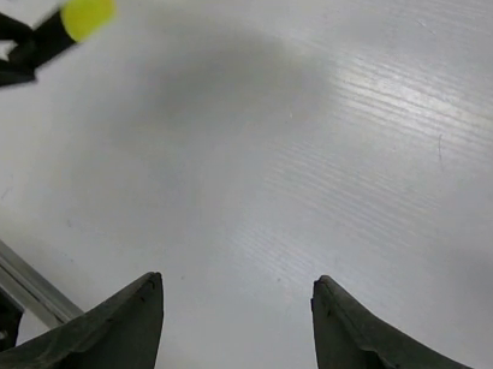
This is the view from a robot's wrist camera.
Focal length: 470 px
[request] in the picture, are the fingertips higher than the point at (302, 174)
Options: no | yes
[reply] no
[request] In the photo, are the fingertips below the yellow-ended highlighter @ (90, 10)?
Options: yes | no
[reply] yes
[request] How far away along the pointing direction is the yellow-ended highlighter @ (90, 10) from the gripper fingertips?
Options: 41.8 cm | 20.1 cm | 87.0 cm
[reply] 20.1 cm
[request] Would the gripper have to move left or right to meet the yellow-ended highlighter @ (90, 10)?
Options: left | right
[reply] left
